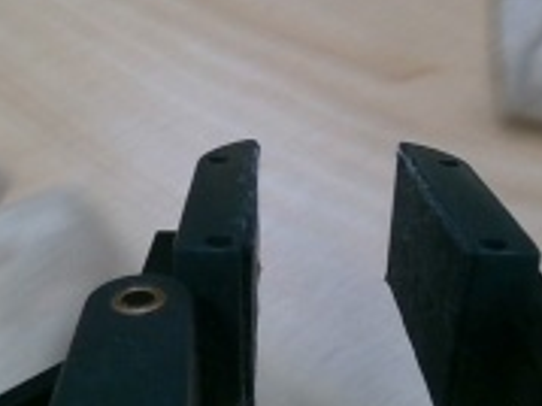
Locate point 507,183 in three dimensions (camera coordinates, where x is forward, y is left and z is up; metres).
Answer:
(0.170, -0.061, 0.005)

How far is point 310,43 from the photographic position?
0.634ft

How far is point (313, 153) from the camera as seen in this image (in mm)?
172

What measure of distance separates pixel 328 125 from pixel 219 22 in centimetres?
5.0

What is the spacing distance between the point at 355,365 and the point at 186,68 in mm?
96

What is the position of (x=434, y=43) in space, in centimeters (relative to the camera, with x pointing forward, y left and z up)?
(19.5, -4.9, 4.8)

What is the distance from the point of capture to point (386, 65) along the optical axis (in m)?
0.19

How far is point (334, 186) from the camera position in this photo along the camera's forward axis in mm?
167

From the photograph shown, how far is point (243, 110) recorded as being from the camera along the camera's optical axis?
0.588 feet

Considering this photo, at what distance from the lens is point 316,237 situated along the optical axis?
159 mm

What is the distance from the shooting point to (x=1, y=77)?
0.18m

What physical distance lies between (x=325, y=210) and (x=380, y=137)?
1.12 inches

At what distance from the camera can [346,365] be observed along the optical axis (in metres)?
0.14

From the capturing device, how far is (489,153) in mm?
175

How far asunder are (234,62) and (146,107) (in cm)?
2.9

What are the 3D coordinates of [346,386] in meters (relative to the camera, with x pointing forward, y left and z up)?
(0.140, -0.016, -0.039)
